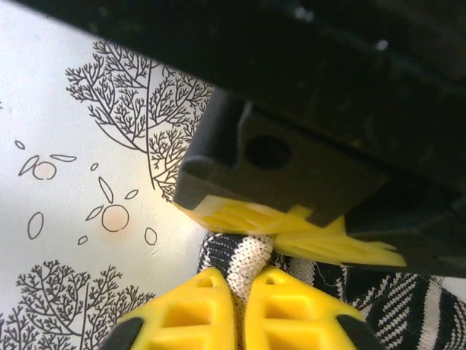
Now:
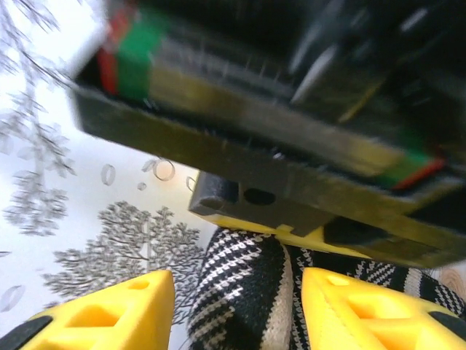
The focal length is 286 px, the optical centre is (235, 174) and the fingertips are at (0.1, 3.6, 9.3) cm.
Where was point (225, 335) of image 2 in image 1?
out of view
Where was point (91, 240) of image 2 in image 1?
[3, 315]
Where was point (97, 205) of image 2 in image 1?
[17, 267]
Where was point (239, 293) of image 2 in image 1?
out of view
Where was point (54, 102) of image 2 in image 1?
out of view
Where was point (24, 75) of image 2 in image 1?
out of view
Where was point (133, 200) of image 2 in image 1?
[68, 259]
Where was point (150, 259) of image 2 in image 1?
[84, 335]
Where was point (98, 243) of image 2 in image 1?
[13, 318]
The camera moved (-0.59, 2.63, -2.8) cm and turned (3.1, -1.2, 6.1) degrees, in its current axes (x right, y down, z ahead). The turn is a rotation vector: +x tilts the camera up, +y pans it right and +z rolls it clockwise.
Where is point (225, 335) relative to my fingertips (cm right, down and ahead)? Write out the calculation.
In image 1: out of view, so can't triangulate
Estimated depth ≈ 8.9 cm
Right of the camera = (x − centre x) × depth ÷ focal length = (225 − 235) × 8.9 ÷ 286 = -0.3 cm
Down from the camera = (y − centre y) × depth ÷ focal length = (335 − 174) × 8.9 ÷ 286 = 5.0 cm
Offset = (right, down, depth) − fingertips = (-0.3, 5.0, 8.9) − (0.1, 3.6, 9.3) = (-0.4, 1.4, -0.4) cm
Between the fingers? maybe
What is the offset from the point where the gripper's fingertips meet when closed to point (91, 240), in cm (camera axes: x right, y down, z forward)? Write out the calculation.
In image 1: (3, 315)
Lens distortion: small
With the camera's turn undone = (3, 315) rotated by (-3.1, 1.2, -6.1) degrees = (23, 356)
Disparity in y = 356 − 240 = 116 px
Pixels from centre = 356 − 174 = 182 px
Depth = (focal length × move down − pixels from centre × move ahead) ÷ disparity = (286 × 2.63 − 182 × (-2.8)) ÷ 116 = (752.18 − (-509.6)) ÷ 116 = 1261.78 ÷ 116 = 10.9 cm
Right of the camera = (x − centre x) × depth ÷ focal length = (91 − 235) × 10.9 ÷ 286 = -5.5 cm
Down from the camera = (y − centre y) × depth ÷ focal length = (240 − 174) × 10.9 ÷ 286 = 2.5 cm
Offset = (right, down, depth) − fingertips = (-5.5, 2.5, 10.9) − (0.1, 3.6, 9.3) = (-5.6, -1.1, 1.6) cm
Between the fingers? no
